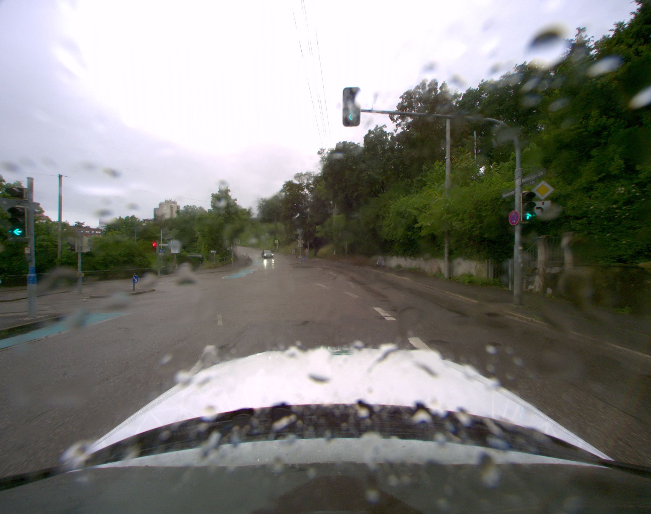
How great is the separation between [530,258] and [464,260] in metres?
2.93

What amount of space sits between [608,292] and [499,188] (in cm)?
515

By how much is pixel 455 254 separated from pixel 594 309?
294 inches

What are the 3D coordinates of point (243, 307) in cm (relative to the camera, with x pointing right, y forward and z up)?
(-275, 773, -163)

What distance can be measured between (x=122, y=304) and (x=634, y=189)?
1617 centimetres

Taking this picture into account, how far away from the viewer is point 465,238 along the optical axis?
1192cm

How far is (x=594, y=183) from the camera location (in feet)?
21.9

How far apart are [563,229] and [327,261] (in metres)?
28.7

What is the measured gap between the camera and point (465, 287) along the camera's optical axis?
33.8ft

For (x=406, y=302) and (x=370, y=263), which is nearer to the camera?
(x=406, y=302)

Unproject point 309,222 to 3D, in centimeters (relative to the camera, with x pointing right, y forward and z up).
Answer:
(-421, 5062, 684)

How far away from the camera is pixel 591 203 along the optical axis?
6700mm

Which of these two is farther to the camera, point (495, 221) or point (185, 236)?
point (185, 236)

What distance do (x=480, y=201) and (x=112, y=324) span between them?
13.5 meters

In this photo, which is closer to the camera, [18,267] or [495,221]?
[495,221]

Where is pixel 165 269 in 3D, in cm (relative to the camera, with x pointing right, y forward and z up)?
(-1998, 2964, -164)

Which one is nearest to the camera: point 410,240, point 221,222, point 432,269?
point 432,269

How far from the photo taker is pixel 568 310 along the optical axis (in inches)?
244

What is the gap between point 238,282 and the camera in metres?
15.4

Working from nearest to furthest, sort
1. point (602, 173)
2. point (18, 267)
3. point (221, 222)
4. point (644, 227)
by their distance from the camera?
1. point (644, 227)
2. point (602, 173)
3. point (18, 267)
4. point (221, 222)

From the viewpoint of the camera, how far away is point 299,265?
29628mm

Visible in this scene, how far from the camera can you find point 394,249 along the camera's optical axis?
75.3 ft

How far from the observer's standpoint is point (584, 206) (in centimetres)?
682
